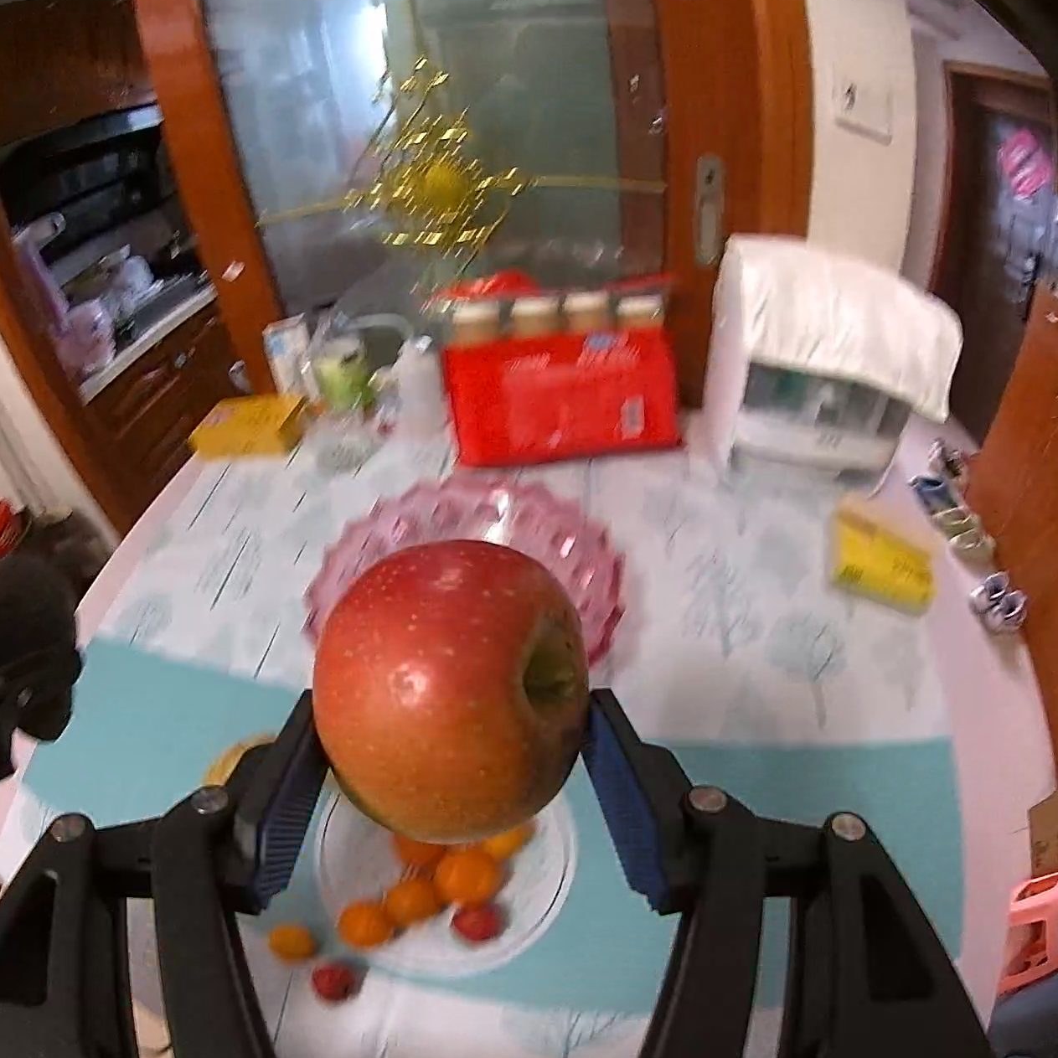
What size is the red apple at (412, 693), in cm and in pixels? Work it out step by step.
Physical span ~ 5.5 cm
Opposite edges: (313, 700), (587, 682)
Apparent span = sqrt((587 - 313)**2 + (700 - 682)**2) = 275 px
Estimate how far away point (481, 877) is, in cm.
30.2
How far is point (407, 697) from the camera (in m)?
0.083
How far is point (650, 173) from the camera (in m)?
0.475
